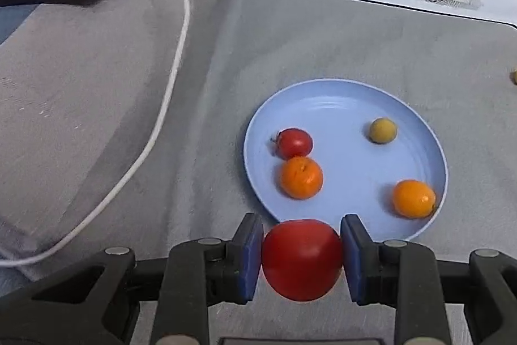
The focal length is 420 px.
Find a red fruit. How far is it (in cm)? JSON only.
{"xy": [302, 251], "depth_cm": 12.7}
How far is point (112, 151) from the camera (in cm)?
24.2
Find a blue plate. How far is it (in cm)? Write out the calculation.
Pixel: (361, 171)
Opposite edges: (245, 136), (447, 177)
Apparent span = √((447 − 245)² + (177 − 136)²) = 206 px
True span ≈ 19.9 cm
Depth = focal length × true span ÷ apparent span = 420 × 19.9 ÷ 206 = 40.6 cm
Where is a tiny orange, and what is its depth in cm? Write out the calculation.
Pixel: (302, 174)
Opposite edges: (280, 177), (323, 177)
Apparent span = 323 − 280 = 43 px
True span ≈ 3.8 cm
Depth = focal length × true span ÷ apparent span = 420 × 3.8 ÷ 43 = 37.1 cm
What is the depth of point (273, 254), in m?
0.13
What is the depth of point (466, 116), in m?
0.49
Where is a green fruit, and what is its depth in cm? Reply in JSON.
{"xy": [383, 130], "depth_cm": 42.5}
